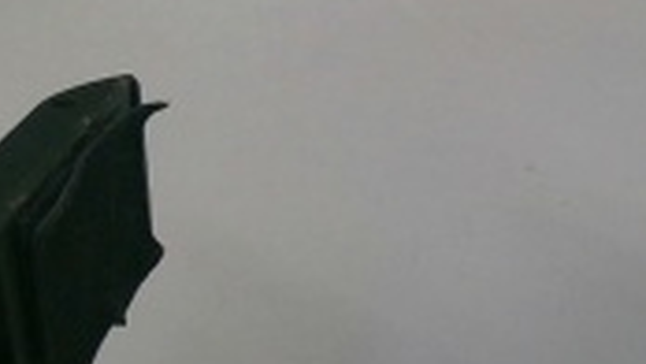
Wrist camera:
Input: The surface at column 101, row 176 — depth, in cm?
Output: 8.5 cm
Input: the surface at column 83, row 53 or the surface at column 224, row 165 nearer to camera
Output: the surface at column 224, row 165
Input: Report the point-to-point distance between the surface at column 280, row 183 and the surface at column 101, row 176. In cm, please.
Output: 10.9 cm
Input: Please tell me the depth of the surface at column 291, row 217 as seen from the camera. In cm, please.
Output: 18.5 cm
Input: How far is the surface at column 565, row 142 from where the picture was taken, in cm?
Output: 18.5 cm
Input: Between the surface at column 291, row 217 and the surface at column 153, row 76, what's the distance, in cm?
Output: 7.1 cm
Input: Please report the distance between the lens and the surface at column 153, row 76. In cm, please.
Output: 23.0 cm
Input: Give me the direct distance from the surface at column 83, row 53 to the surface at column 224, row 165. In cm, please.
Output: 7.3 cm
